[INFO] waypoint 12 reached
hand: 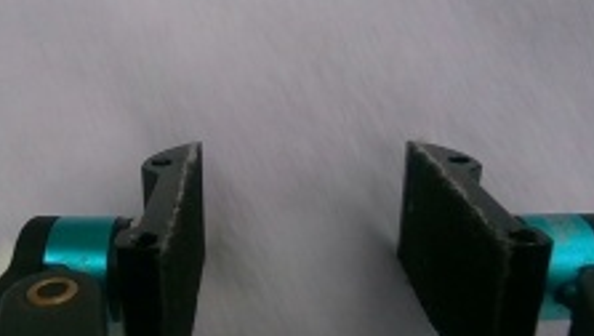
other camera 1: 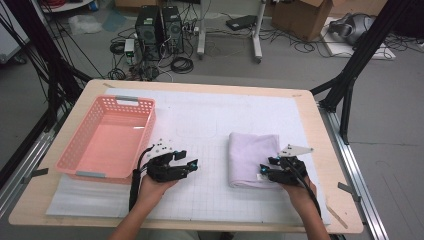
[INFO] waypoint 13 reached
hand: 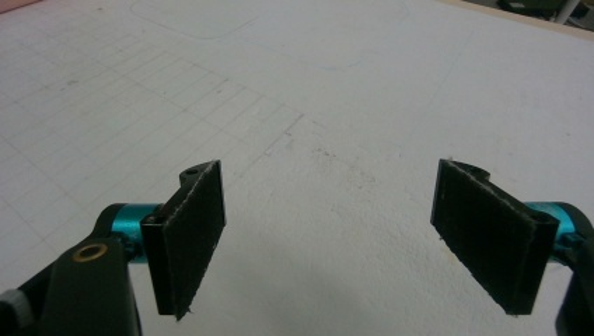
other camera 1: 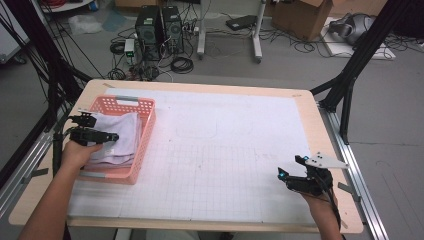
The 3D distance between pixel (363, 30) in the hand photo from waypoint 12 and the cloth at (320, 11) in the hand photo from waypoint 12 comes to 1.4 centimeters.
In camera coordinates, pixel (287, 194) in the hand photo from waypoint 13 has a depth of 18.6 centimeters.
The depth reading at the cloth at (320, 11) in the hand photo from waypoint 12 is 16.8 centimeters.
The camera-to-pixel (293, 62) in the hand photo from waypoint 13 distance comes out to 27.4 centimeters.
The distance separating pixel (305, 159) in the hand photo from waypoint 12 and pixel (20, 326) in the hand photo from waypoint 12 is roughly 9.4 centimeters.
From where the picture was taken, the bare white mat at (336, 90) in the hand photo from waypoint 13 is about 24.9 centimeters away.
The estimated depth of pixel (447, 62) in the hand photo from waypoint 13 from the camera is 27.5 centimeters.
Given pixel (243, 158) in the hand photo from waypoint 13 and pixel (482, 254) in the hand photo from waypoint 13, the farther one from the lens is pixel (243, 158) in the hand photo from waypoint 13.
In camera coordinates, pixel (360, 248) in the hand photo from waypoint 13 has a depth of 16.4 centimeters.
